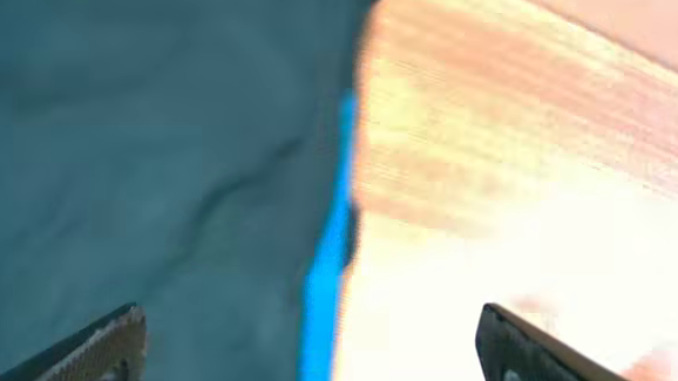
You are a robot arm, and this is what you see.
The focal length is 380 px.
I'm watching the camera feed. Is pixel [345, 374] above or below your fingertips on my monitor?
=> below
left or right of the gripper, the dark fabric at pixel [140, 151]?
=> left
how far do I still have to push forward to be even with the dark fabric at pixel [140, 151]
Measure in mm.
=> 103
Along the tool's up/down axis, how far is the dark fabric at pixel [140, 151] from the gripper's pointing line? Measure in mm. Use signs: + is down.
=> -6
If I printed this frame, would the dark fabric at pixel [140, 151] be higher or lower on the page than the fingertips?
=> higher
